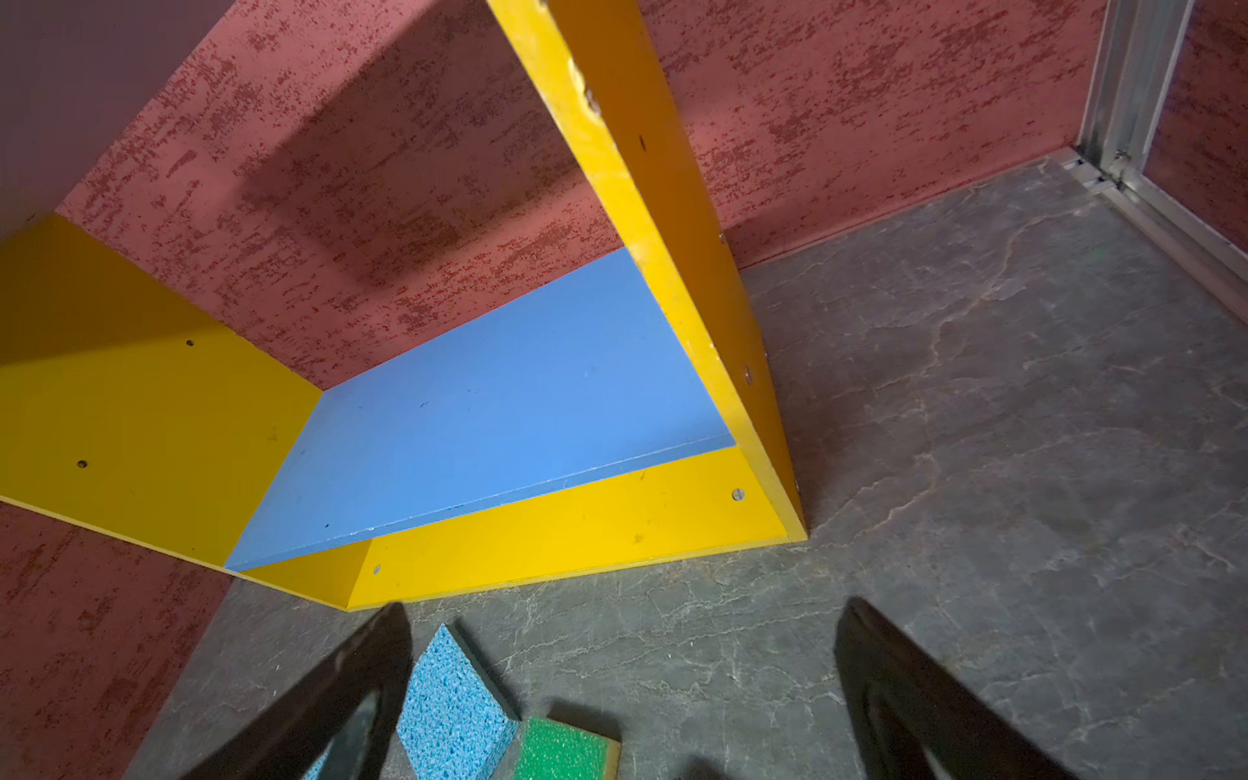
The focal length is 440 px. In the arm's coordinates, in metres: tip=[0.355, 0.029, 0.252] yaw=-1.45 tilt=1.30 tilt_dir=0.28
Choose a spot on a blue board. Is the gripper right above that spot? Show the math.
Blue board: at (556, 396)
Going straight down, the gripper lands at: (822, 761)
Error right in the image ≈ -0.093 m
Error up in the image ≈ 0.178 m
Image right, in the arm's axes = (cos(yaw), sin(yaw)) = (cos(-1.45), sin(-1.45)) = (0.121, -0.993)
Image up, in the arm's axes = (-sin(yaw), cos(yaw)) = (0.993, 0.121)
Move = error right * image right + error up * image up = -0.093 * (0.121, -0.993) + 0.178 * (0.993, 0.121) = (0.166, 0.114) m
New position = tip + move = (0.355, 0.029) + (0.166, 0.114) = (0.521, 0.143) m
Length of the move = sqrt(0.166^2 + 0.114^2) = 0.201 m
Lined up (within 0.02 m)? 0.201 >= 0.02, so no
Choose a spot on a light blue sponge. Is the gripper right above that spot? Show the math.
Light blue sponge: at (457, 721)
Going straight down, the gripper lands at: (822, 761)
Error right in the image ≈ -0.268 m
Error up in the image ≈ 0.037 m
Image right, in the arm's axes = (cos(yaw), sin(yaw)) = (cos(-1.45), sin(-1.45)) = (0.121, -0.993)
Image up, in the arm's axes = (-sin(yaw), cos(yaw)) = (0.993, 0.121)
Move = error right * image right + error up * image up = -0.268 * (0.121, -0.993) + 0.037 * (0.993, 0.121) = (0.004, 0.271) m
New position = tip + move = (0.355, 0.029) + (0.004, 0.271) = (0.359, 0.300) m
Length of the move = sqrt(0.004^2 + 0.271^2) = 0.271 m
Lined up (within 0.02 m)? 0.271 >= 0.02, so no
